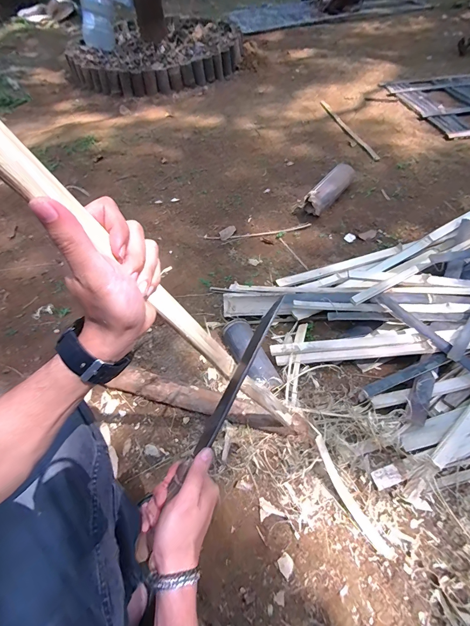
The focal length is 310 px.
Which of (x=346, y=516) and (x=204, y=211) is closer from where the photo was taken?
(x=346, y=516)

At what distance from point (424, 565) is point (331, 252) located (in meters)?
0.971

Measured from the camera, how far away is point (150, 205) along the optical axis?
57.56 inches

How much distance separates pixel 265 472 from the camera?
0.734 meters

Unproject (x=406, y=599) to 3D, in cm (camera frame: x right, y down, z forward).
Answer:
(32.9, 55.0, 58.5)

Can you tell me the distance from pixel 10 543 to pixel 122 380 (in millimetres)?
497

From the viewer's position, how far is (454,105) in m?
1.990

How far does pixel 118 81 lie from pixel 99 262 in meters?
2.734

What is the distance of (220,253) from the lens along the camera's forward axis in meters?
1.235

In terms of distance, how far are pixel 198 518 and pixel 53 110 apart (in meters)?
2.868

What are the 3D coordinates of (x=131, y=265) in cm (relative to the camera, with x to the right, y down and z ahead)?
(-8.2, -3.7, 24.1)

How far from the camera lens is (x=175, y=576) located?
29.1 cm

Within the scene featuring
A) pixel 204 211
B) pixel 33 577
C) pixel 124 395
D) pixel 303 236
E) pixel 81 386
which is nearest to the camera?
pixel 81 386

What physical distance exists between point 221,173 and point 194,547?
1597 mm

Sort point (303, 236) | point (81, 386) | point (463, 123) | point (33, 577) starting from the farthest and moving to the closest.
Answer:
point (463, 123), point (303, 236), point (33, 577), point (81, 386)

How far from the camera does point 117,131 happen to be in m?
1.936

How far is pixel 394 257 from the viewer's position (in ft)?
3.672

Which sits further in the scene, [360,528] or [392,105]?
[392,105]

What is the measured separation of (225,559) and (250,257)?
94.4 centimetres

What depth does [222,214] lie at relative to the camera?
55.32 inches

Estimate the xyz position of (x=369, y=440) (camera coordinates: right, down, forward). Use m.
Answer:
(0.332, 0.314, 0.753)

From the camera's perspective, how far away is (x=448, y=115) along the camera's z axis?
75.32 inches

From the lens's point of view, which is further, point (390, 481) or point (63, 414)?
point (390, 481)
